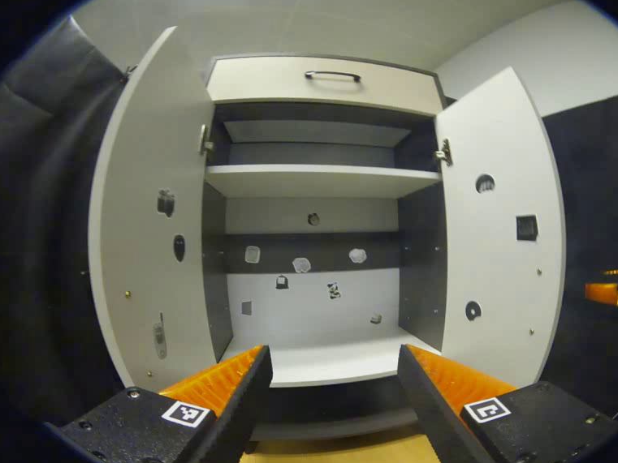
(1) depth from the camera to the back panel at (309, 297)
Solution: Roughly 67.2 centimeters.
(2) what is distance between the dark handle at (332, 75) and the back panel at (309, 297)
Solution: Roughly 61.0 centimeters.
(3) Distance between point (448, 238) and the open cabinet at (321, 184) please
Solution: Roughly 29.0 centimeters.
